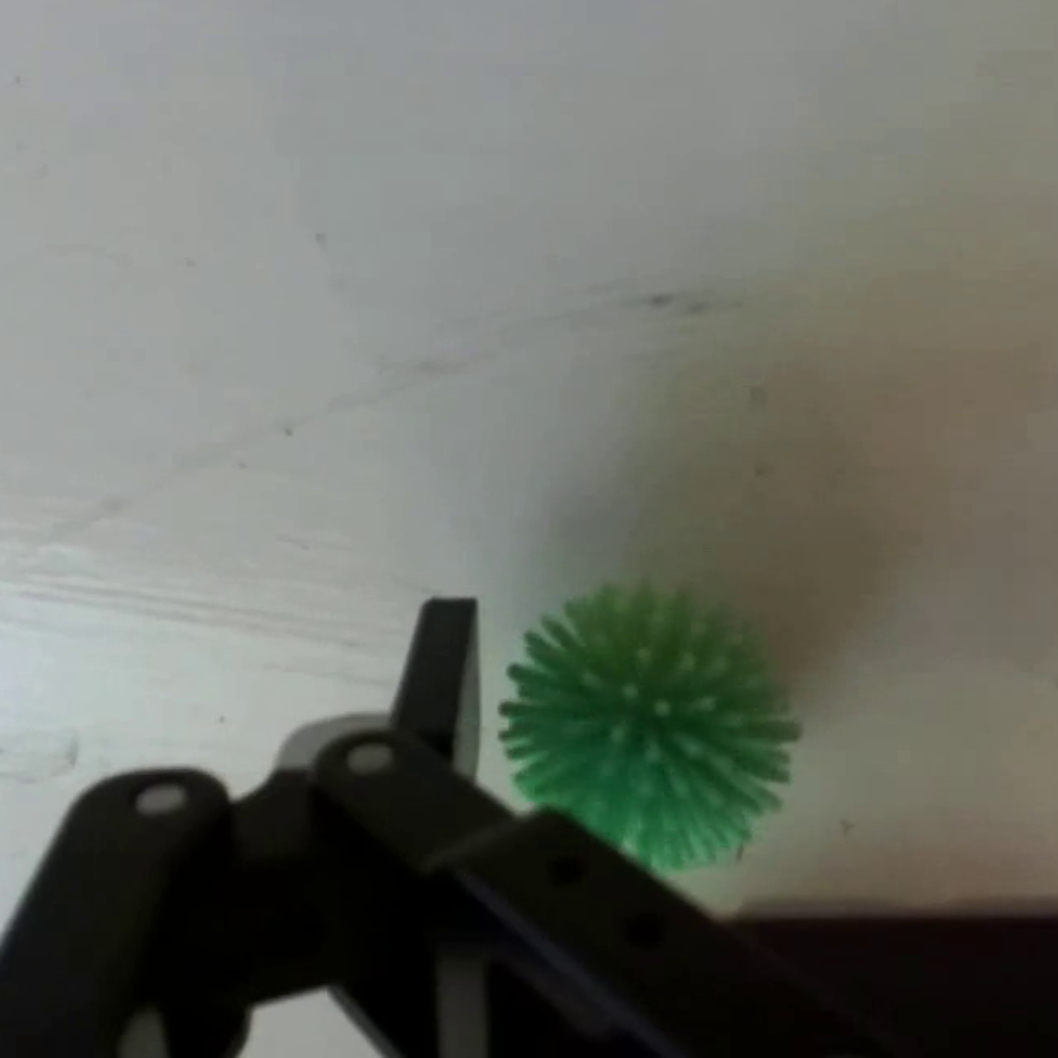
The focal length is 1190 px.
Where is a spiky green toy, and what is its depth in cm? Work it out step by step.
Location: (650, 731)
Edges: (526, 653), (768, 786)
Apparent size = sqrt((768 - 526)**2 + (786 - 653)**2) = 276 px
Actual size ~ 3.6 cm
Distance = focal length * actual size / apparent size = 1190 * 3.6 / 276 = 15.5 cm
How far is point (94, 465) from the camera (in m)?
0.18
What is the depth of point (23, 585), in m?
0.18
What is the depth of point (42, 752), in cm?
18.7
